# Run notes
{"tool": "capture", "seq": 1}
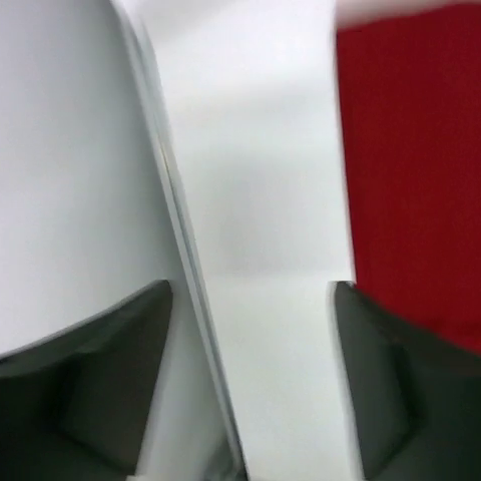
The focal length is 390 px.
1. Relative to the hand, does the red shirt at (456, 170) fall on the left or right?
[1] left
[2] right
2
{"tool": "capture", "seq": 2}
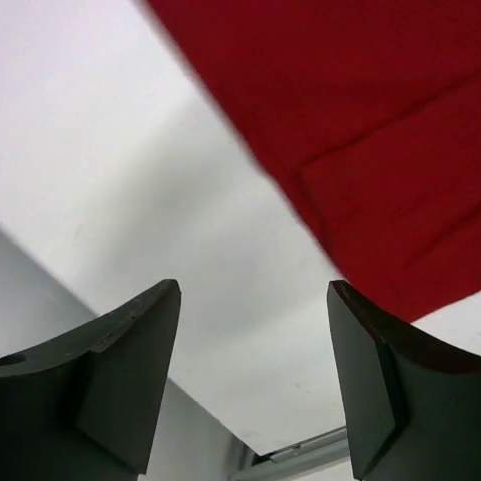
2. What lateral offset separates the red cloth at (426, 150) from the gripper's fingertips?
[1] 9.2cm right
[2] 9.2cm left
1
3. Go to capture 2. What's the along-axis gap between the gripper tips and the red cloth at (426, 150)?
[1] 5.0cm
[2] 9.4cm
2
